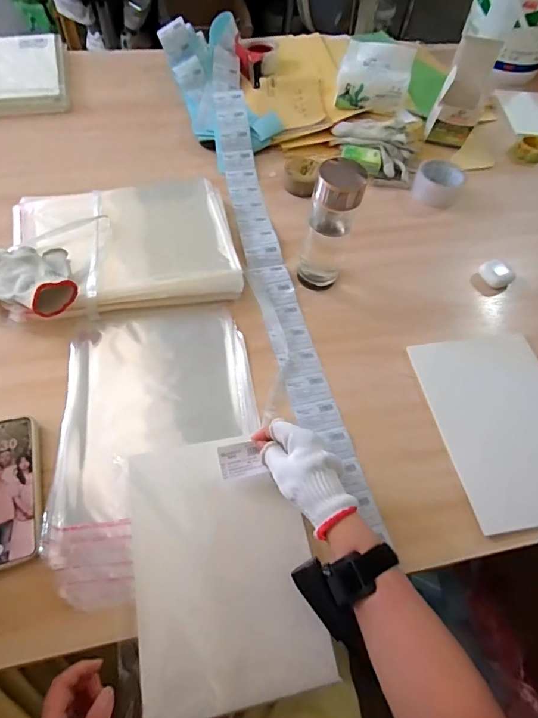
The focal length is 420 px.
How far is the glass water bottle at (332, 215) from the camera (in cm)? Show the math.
Endpoints: (347, 159), (313, 289)
True size: about 19.3 cm
Apparent size = sqrt((347 - 313)^2 + (289 - 159)^2) = 134 px
Distance = focal length * true size / apparent size = 420 * 19.3 / 134 = 60.5 cm
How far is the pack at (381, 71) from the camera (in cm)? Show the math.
Endpoints: (336, 75), (411, 75)
True size: about 15.4 cm
Apparent size = 411 - 336 = 75 px
Distance = focal length * true size / apparent size = 420 * 15.4 / 75 = 86.2 cm
